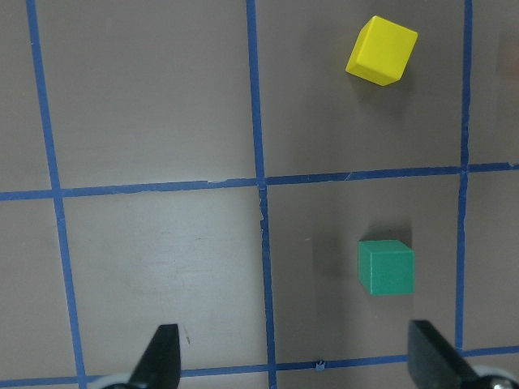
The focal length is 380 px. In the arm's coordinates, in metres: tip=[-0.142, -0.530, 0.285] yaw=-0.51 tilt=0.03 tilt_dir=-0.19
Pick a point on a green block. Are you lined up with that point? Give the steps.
Green block: pixel (386, 261)
Spot straight below the gripper: (266, 219)
Error right in the image ≈ 0.128 m
Error up in the image ≈ -0.043 m
Image right, in the arm's axes = (cos(yaw), sin(yaw)) = (cos(-0.51), sin(-0.51)) = (0.873, -0.488)
Image up, in the arm's axes = (-sin(yaw), cos(yaw)) = (0.488, 0.873)
Move = error right * image right + error up * image up = 0.128 * (0.873, -0.488) + (-0.043) * (0.488, 0.873) = (0.091, -0.100) m
Goal = tip + move = (-0.142, -0.530) + (0.091, -0.100) = (-0.051, -0.630) m
Distance to move = sqrt(0.091^2 + (-0.100)^2) = 0.135 m
Lined up (within 0.02 m)? 0.135 >= 0.02, so no
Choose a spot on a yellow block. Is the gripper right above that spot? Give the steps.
Yellow block: pixel (384, 44)
Spot straight below the gripper: (266, 219)
Error right in the image ≈ 0.122 m
Error up in the image ≈ 0.184 m
Image right, in the arm's axes = (cos(yaw), sin(yaw)) = (cos(-0.51), sin(-0.51)) = (0.873, -0.488)
Image up, in the arm's axes = (-sin(yaw), cos(yaw)) = (0.488, 0.873)
Move = error right * image right + error up * image up = 0.122 * (0.873, -0.488) + 0.184 * (0.488, 0.873) = (0.196, 0.101) m
Goal = tip + move = (-0.142, -0.530) + (0.196, 0.101) = (0.054, -0.429) m
Distance to move = sqrt(0.196^2 + 0.101^2) = 0.220 m
Lined up (within 0.02 m)? 0.220 >= 0.02, so no
